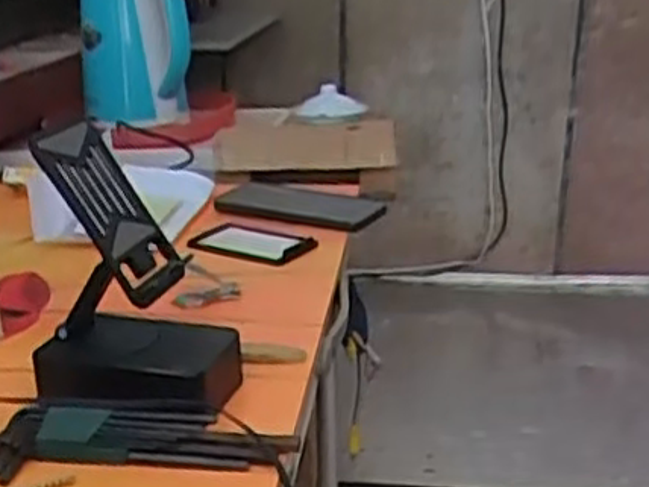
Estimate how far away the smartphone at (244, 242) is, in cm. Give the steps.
Edges: (196, 235), (305, 254)
Real size across the line of sight ≈ 10.4 cm
Apparent size = √((305 - 196)² + (254 - 235)²) = 111 px
Focal length ≈ 960 px
Distance from the camera = focal length · real size / apparent size = 960 · 10.4 / 111 = 89.9 cm
